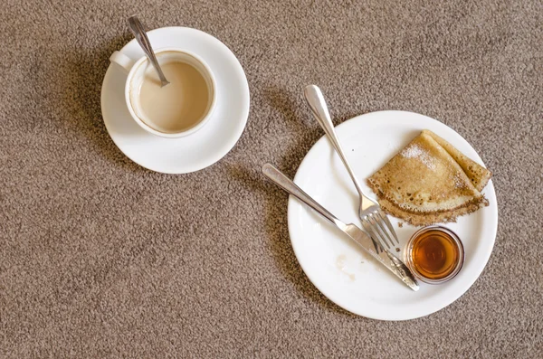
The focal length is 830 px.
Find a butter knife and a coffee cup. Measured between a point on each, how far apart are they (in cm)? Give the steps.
Butter knife: at (344, 227), depth ≈ 85.0 cm
Coffee cup: at (172, 97), depth ≈ 81.9 cm
Difference across the image ≈ 21.7 cm
Depth difference = 85.0 - 81.9 = 3.1 cm
Distance = sqrt(difference across the image^2 + depth difference^2) = sqrt(21.7^2 + 3.1^2) = 21.9 cm
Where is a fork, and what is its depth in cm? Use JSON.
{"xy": [367, 204], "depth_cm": 85.8}
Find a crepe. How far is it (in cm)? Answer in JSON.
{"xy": [430, 182], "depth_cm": 85.7}
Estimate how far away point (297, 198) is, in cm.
84.6
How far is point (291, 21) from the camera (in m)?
0.872
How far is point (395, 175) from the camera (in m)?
0.859
